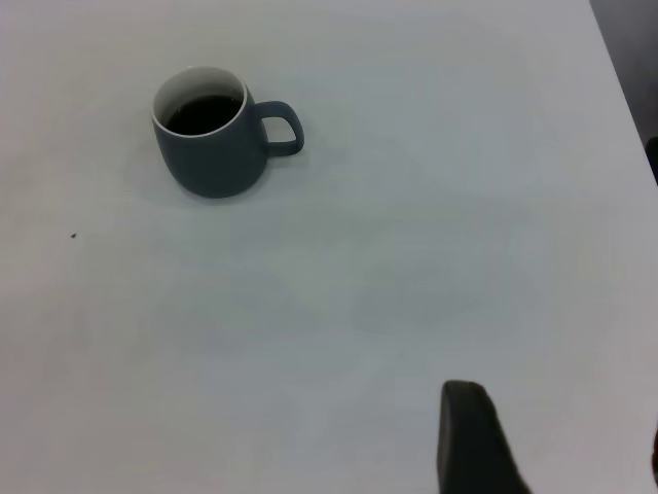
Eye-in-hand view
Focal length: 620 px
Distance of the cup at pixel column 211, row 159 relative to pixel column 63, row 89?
22.6 centimeters
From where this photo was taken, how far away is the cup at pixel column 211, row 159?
52.3 centimeters
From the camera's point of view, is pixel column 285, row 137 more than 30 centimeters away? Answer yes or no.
yes
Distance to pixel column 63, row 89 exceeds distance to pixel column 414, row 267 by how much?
11.1 centimeters
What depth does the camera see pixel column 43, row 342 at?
50.9 centimeters
